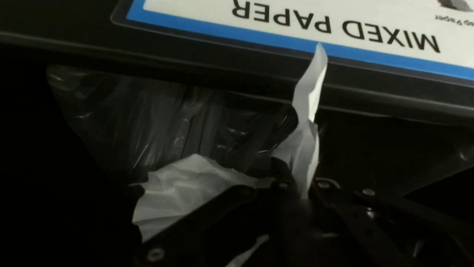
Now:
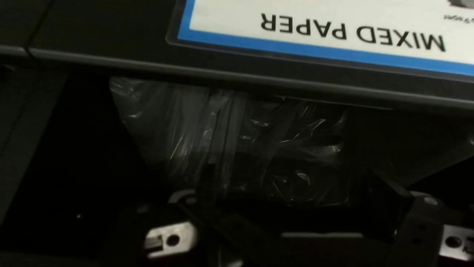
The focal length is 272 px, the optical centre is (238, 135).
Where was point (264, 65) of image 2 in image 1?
[234, 56]
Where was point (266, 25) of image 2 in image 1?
[238, 12]
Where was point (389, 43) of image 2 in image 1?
[379, 40]
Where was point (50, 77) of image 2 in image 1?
out of view
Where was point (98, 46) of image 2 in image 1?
[18, 21]
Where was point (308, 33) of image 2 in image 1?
[287, 24]
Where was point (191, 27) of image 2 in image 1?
[145, 7]
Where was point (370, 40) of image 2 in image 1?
[358, 35]
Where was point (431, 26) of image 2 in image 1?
[423, 25]
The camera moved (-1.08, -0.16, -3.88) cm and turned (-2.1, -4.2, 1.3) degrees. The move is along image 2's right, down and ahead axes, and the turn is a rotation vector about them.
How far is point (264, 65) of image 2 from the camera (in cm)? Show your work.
Match in image 1: (234, 56)
Lens distortion: small
Corrected for the turn = (234, 56) rotated by (2.1, 4.2, -1.3) degrees = (252, 45)
Parallax in y = 45 - 65 = -20 px
Pixels from centre = 45 - 135 = -90 px
Depth = (focal length × move down - pixels from centre × move ahead) / parallax = (272 × (-0.16) - (-90) × (-3.88)) / (-20) = (-43.52 - 349.2) / (-20) = -392.72 / (-20) = 19.6 cm
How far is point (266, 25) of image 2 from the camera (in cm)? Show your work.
Match in image 1: (238, 12)
Lens distortion: small
Corrected for the turn = (238, 12) rotated by (2.1, 4.2, -1.3) degrees = (255, -1)
Parallax in y = -1 - 25 = -26 px
Pixels from centre = -1 - 135 = -136 px
Depth = (focal length × move down - pixels from centre × move ahead) / parallax = (272 × (-0.16) - (-136) × (-3.88)) / (-26) = (-43.52 - 527.68) / (-26) = -571.2 / (-26) = 22.0 cm
